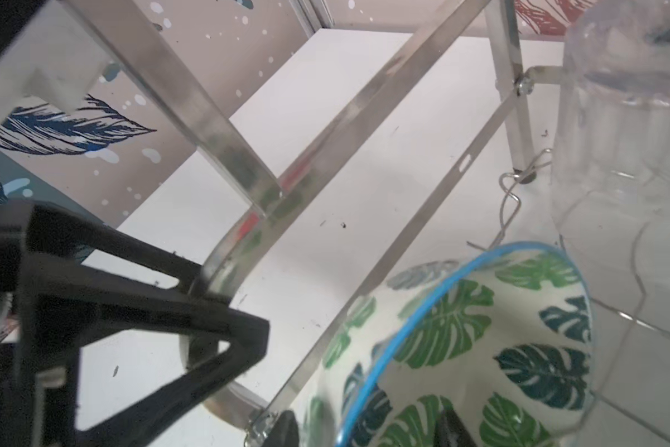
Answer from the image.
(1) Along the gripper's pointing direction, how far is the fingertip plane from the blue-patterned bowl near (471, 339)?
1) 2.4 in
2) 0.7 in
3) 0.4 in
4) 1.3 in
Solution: 1
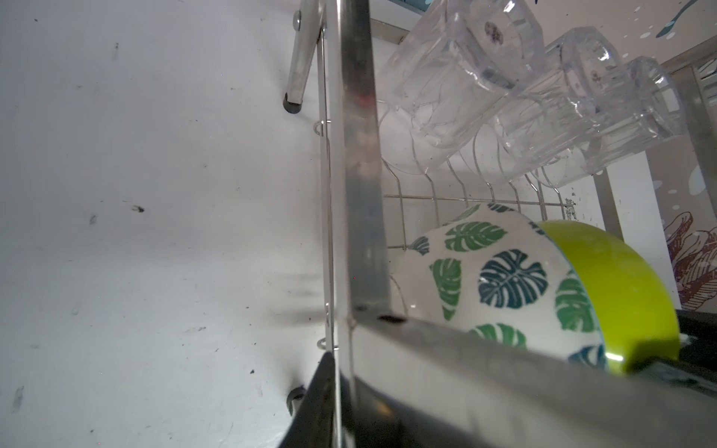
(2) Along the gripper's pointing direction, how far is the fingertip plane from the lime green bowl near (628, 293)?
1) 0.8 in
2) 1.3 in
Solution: 2
